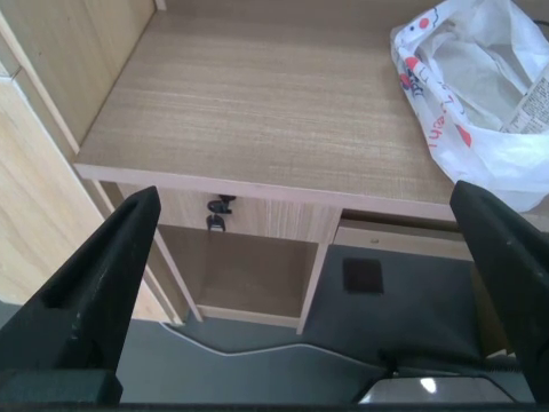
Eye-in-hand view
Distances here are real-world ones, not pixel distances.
The distance separating the point at <228, 29> and the point at <333, 372> is roughly 829 mm.
The point at <279, 62> sits 534 mm from the camera.
Comparing the point at <180, 158> and the point at <333, 372>, the more distant object is the point at <333, 372>.
The distance from the camera to the point at <510, 321> is 99 mm.
The distance from the camera to the point at <228, 29> is 577 mm.
